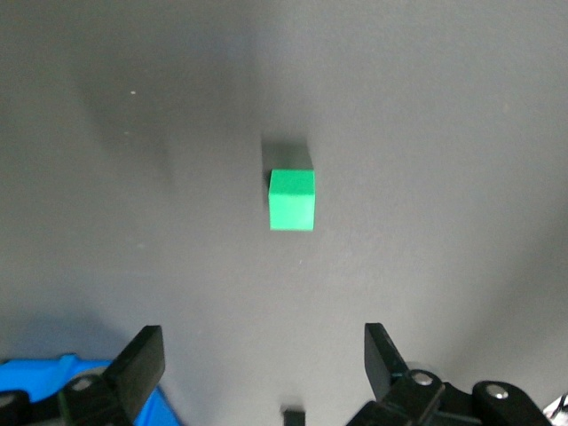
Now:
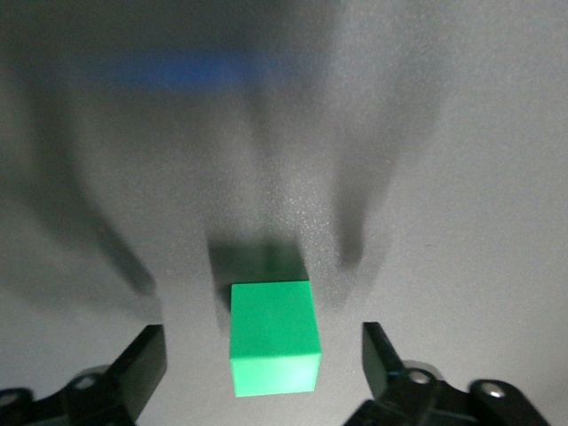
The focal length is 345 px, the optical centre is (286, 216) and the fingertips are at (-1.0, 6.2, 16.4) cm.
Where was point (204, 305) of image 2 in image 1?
[256, 184]
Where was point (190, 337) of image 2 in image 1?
[246, 204]
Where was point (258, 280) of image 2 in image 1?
[286, 166]
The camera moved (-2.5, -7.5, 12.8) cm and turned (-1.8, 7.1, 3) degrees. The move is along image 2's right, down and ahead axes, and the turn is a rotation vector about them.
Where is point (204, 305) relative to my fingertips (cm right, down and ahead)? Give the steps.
In image 1: (256, 184)
Lens distortion: small
With the camera's turn undone = (256, 184) rotated by (1.8, -7.1, -3) degrees = (210, 175)
Parallax in y = 175 − 305 = -130 px
Pixels from centre = 175 − 216 = -41 px
Depth = (focal length × move down − pixels from centre × move ahead) / parallax = (345 × (-7.5) − (-41) × 12.8) / (-130) = (-2587.5 − (-524.8)) / (-130) = -2062.7 / (-130) = 15.9 cm
Right of the camera = (x − centre x) × depth / focal length = (204 − 286) × 15.9 / 345 = -3.8 cm
Down from the camera = (y − centre y) × depth / focal length = (305 − 216) × 15.9 / 345 = 4.1 cm
From the fingertips = (right, down, depth) − fingertips = (-3.8, 4.1, 15.9) − (-1.0, 6.2, 16.4) = (-2.8, -2.1, -0.5) cm
Would the fingertips close on that exact spot? no
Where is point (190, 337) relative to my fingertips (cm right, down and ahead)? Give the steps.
In image 1: (246, 204)
Lens distortion: small
With the camera's turn undone = (246, 204) rotated by (1.8, -7.1, -3) degrees = (201, 196)
Parallax in y = 196 − 337 = -141 px
Pixels from centre = 196 − 216 = -20 px
Depth = (focal length × move down − pixels from centre × move ahead) / parallax = (345 × (-7.5) − (-20) × 12.8) / (-141) = (-2587.5 − (-256)) / (-141) = -2331.5 / (-141) = 16.5 cm
Right of the camera = (x − centre x) × depth / focal length = (190 − 286) × 16.5 / 345 = -4.6 cm
Down from the camera = (y − centre y) × depth / focal length = (337 − 216) × 16.5 / 345 = 5.8 cm
From the fingertips = (right, down, depth) − fingertips = (-4.6, 5.8, 16.5) − (-1.0, 6.2, 16.4) = (-3.6, -0.4, 0.1) cm
Would the fingertips close on that exact spot? maybe
